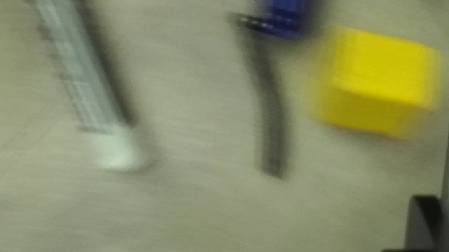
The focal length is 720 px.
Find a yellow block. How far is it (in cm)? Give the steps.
Location: (376, 97)
Edges: (369, 131), (388, 37)
Span in pixels = √((388 - 369)² + (131 - 37)²) = 96 px
Real span ≈ 3.9 cm
Depth = focal length · real span / span in pixels = 720 · 3.9 / 96 = 29.2 cm
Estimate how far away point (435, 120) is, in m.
0.344
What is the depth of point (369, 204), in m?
0.360
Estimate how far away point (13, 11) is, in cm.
29.1
